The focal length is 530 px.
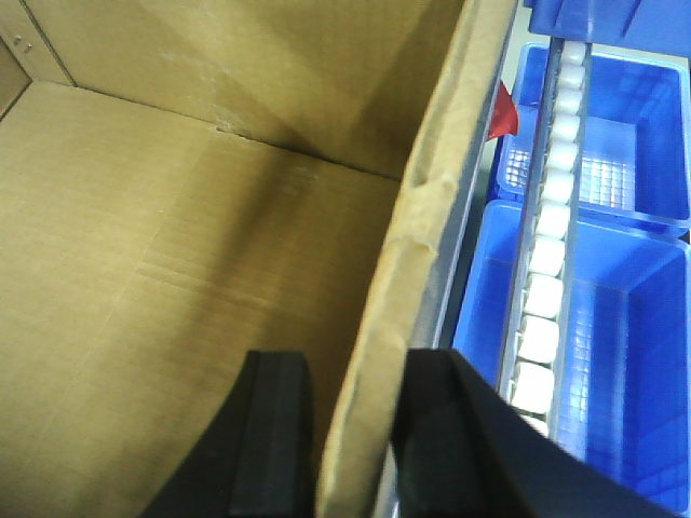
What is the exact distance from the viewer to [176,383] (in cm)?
28.7

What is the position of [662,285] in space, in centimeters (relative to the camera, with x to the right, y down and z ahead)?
(51.9, 7.3, 87.8)

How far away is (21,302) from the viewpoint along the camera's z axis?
310 millimetres

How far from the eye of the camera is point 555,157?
18.81 inches

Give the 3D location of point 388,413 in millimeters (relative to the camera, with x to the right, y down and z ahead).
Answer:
(8, 32, 100)

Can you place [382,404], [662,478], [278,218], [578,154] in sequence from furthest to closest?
[662,478] → [578,154] → [278,218] → [382,404]

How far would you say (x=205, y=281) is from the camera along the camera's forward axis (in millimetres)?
315

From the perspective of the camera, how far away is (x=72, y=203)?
341 mm

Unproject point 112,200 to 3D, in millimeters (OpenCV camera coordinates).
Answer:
(-148, -26, 342)

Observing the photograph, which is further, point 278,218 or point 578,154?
point 578,154

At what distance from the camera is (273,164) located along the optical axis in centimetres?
35.7

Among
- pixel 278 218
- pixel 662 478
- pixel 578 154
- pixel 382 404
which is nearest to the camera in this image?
pixel 382 404

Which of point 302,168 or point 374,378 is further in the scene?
point 302,168

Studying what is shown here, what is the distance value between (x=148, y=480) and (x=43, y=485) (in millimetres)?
51

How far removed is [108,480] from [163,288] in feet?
0.34

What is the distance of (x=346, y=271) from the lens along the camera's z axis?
0.32 metres

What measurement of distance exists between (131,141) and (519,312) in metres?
0.30

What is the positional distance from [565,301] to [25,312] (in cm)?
35.7

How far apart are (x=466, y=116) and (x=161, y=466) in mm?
230

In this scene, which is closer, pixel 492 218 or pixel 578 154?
pixel 578 154

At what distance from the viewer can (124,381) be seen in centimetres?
28.6

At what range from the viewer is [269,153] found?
362mm

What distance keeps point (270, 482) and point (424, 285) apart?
0.175 ft
